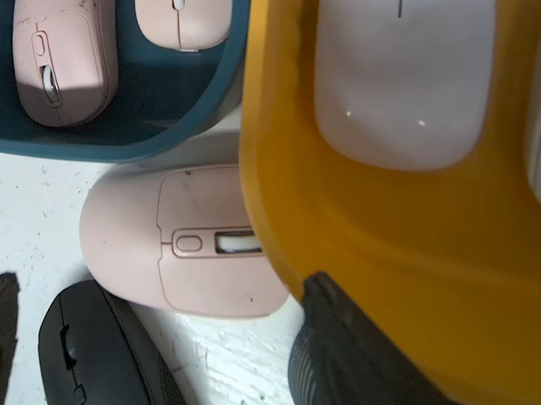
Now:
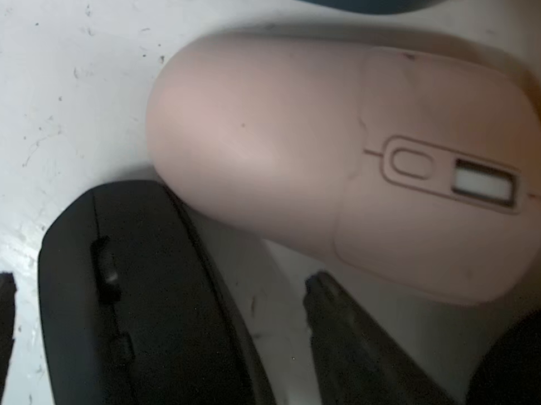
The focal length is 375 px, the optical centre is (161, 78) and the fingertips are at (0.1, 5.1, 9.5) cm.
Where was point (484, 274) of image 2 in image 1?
[260, 296]
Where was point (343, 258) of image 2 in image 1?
[176, 307]
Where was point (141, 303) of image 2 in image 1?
[88, 363]
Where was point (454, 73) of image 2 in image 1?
[216, 175]
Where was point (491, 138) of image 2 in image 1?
[238, 212]
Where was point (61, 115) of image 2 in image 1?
[41, 245]
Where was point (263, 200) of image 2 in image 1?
[128, 283]
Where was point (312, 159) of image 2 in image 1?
[137, 255]
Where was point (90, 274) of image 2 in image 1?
[61, 351]
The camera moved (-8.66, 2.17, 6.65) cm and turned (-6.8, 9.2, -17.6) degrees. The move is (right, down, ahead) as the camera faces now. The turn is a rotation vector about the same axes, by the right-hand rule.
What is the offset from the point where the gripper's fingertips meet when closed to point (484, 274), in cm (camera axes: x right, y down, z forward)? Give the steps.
Same point in image 1: (260, 296)
Lens distortion: small
Without the rotation = (260, 296) rotated by (6.8, -9.2, 17.6) degrees = (136, 247)
Disparity in x = 136 - 484 = -348 px
Pixels from centre = 136 - 161 = -25 px
Depth = (focal length × move right - pixels from centre × move ahead) / disparity = (375 × (-8.66) - (-25) × 6.65) / (-348) = (-3247.5 - (-166.25)) / (-348) = -3081.25 / (-348) = 8.9 cm
Right of the camera ≈ 7.7 cm
Down from the camera ≈ 4.3 cm
Offset = (right, down, depth) - fingertips = (7.7, 4.3, 8.9) - (0.1, 5.1, 9.5) = (7.6, -0.8, -0.6) cm
Between the fingers? no
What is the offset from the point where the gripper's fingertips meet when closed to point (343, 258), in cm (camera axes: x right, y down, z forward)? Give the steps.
Same point in image 1: (176, 307)
Lens distortion: small
Without the rotation = (176, 307) rotated by (6.8, -9.2, 17.6) degrees = (57, 239)
Disparity in x = 57 - 343 = -286 px
Pixels from centre = 57 - 161 = -104 px
Depth = (focal length × move right - pixels from centre × move ahead) / disparity = (375 × (-8.66) - (-104) × 6.65) / (-286) = (-3247.5 - (-691.6)) / (-286) = -2555.9 / (-286) = 8.9 cm
Right of the camera ≈ 4.4 cm
Down from the camera ≈ 4.0 cm
Offset = (right, down, depth) - fingertips = (4.4, 4.0, 8.9) - (0.1, 5.1, 9.5) = (4.3, -1.1, -0.6) cm
Between the fingers? maybe
